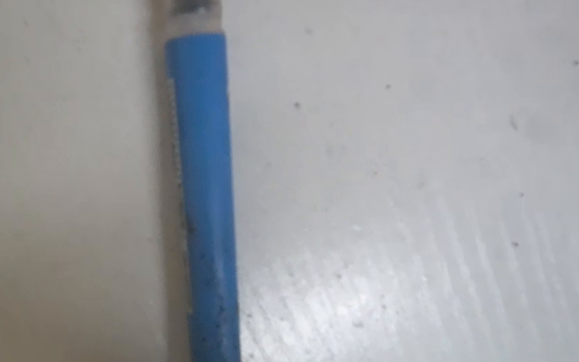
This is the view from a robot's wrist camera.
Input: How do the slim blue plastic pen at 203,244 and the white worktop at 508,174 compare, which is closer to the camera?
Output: the slim blue plastic pen
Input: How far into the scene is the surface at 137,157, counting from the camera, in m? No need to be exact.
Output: around 0.09 meters
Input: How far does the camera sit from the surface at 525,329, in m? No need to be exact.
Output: around 0.13 meters
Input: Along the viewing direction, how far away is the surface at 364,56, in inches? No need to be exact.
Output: around 4 inches
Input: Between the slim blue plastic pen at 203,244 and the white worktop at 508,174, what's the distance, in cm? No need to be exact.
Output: around 7 centimeters
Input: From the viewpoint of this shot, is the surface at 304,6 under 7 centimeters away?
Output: no
